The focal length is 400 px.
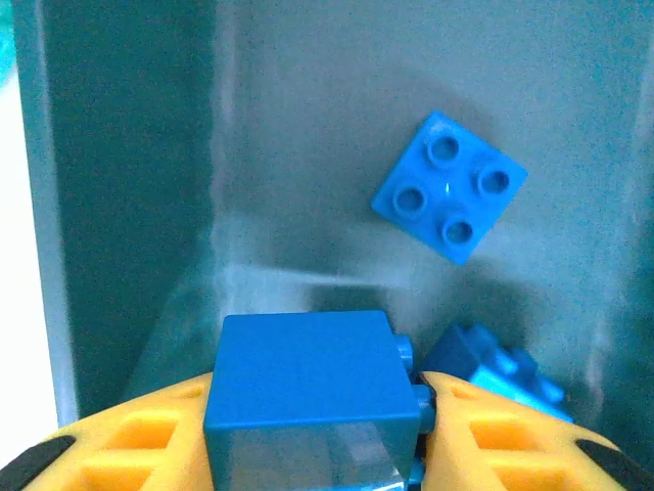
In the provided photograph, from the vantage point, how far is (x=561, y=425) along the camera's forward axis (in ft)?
0.221

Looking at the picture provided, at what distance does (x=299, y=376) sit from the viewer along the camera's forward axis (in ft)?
0.250

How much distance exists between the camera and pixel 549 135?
4.92 inches

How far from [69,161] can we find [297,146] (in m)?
0.071

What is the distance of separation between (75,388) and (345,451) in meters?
0.056

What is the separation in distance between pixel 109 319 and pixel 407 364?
6.8 cm

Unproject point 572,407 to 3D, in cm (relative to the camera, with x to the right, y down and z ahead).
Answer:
(9.0, 5.6, 14.1)

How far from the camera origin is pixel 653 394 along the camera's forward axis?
4.97 inches

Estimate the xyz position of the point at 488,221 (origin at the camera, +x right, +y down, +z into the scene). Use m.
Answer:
(0.047, -0.008, 0.112)

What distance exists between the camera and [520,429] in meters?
0.066

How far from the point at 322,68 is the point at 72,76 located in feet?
0.242

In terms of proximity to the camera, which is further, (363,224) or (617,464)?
(363,224)

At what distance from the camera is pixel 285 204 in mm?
135

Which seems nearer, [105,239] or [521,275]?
[105,239]

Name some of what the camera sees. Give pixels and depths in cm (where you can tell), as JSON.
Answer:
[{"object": "studded square brick", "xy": [450, 184], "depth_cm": 11.0}, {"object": "smooth blue brick", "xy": [301, 373], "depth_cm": 7.7}, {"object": "glossy teal tub", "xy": [124, 153]}]

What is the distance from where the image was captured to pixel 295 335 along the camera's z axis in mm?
88

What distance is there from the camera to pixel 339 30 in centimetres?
12.3

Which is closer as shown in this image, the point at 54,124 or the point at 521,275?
the point at 54,124
